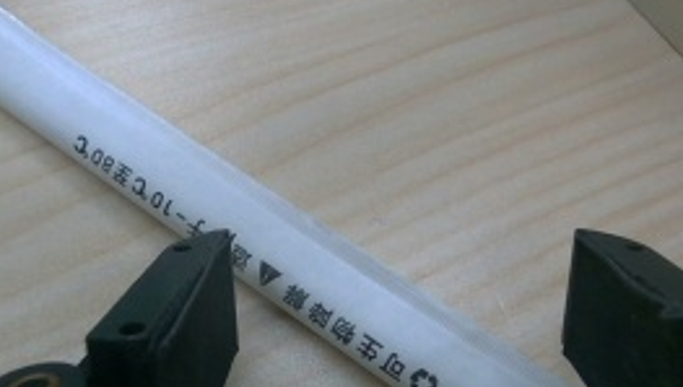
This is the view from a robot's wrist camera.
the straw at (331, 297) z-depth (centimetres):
11
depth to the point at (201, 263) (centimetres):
8
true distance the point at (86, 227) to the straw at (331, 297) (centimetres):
6
